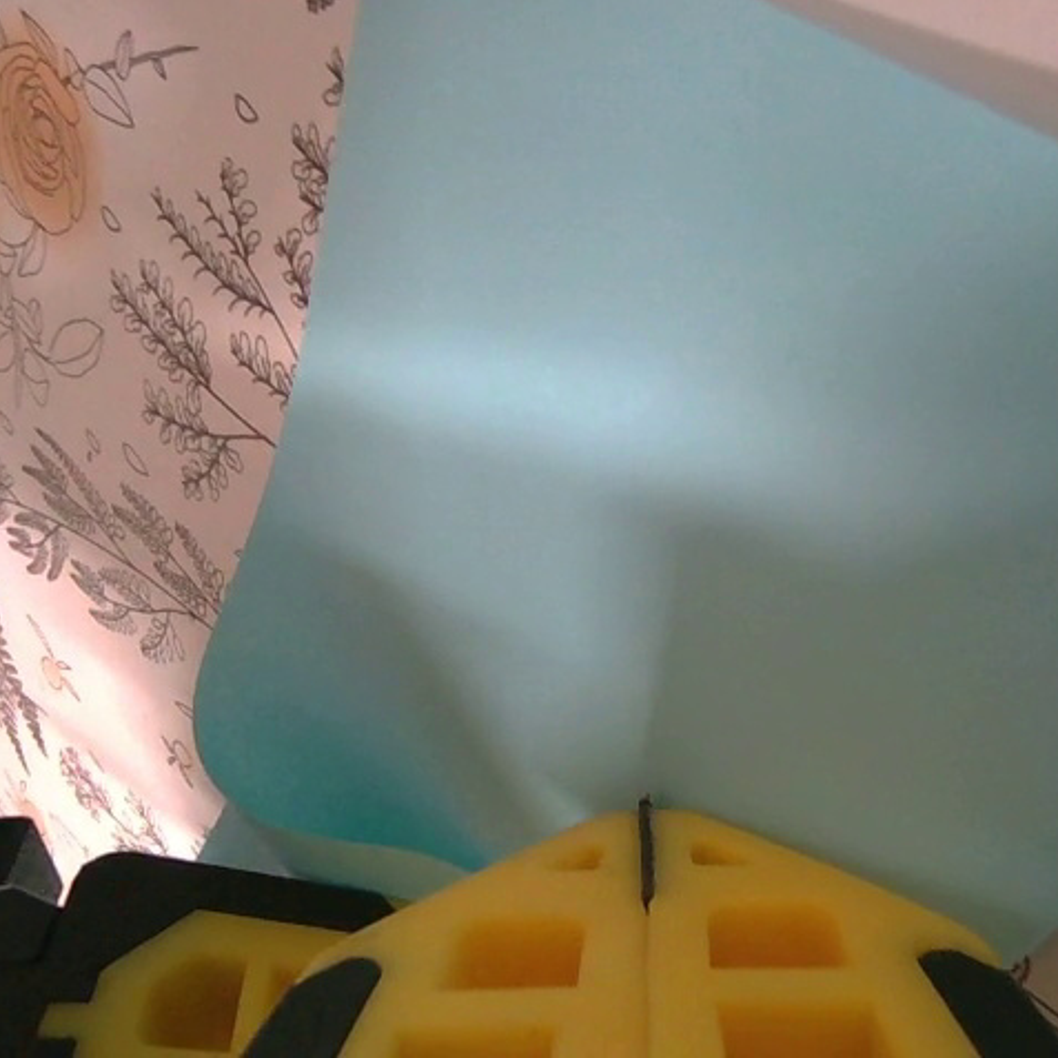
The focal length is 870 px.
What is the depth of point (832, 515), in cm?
7.1
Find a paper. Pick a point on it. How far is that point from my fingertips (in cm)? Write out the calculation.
Where the fingertips would meet: at (647, 854), depth ≈ 9.3 cm
Paper: at (795, 458), depth ≈ 7.1 cm
Ahead = object depth - fingertip depth = 7.1 - 9.3 = -2.2 cm
Right of the fingertips ≈ 1.2 cm
Down from the fingertips ≈ -4.1 cm
Distance = √(ahead² + right² + down²) = √((-2.2)² + 1.2² + (-4.1)²) = 4.8 cm
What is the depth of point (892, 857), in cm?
7.7
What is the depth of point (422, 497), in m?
0.097
